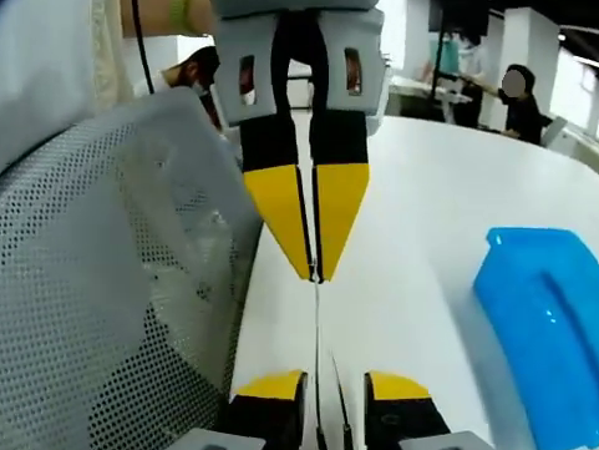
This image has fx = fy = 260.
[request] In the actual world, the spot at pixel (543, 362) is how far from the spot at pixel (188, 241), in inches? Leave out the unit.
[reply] 10.0
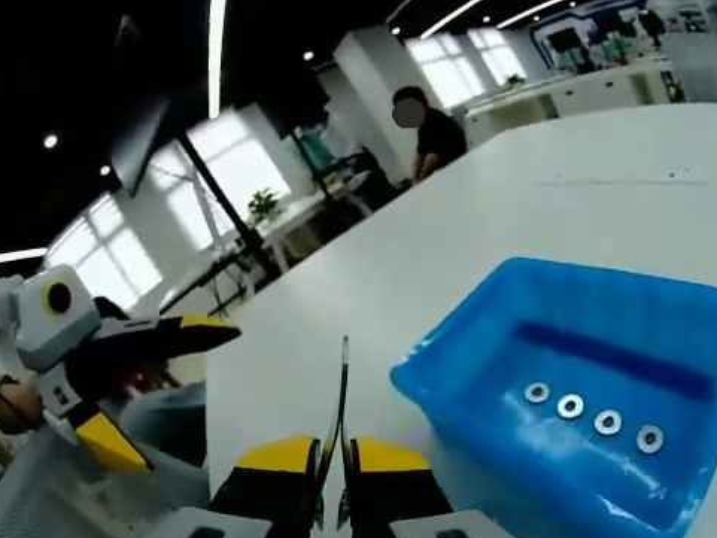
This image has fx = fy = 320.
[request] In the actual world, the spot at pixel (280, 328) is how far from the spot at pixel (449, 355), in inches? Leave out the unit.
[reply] 12.6
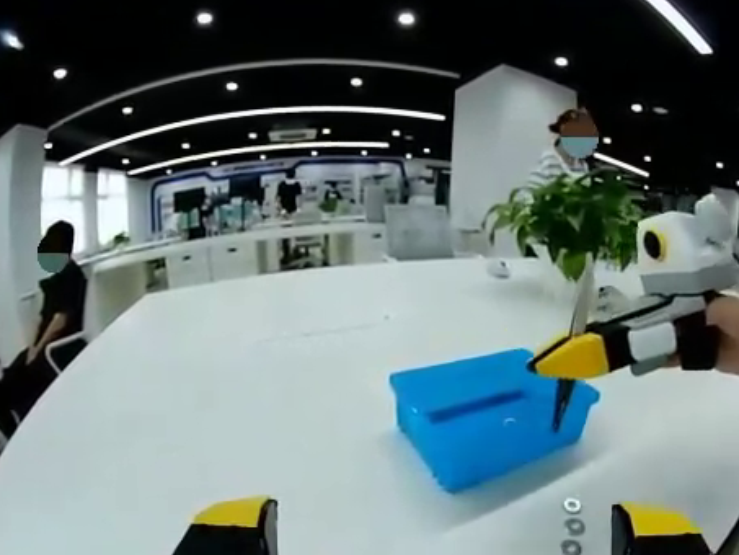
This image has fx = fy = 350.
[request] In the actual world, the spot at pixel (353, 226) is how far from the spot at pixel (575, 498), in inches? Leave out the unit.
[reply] 110.3
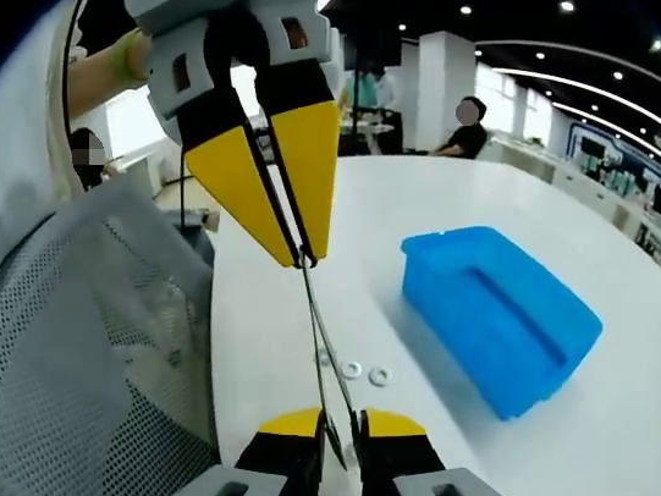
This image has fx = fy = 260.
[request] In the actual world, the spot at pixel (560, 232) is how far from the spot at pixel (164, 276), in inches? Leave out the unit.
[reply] 25.5
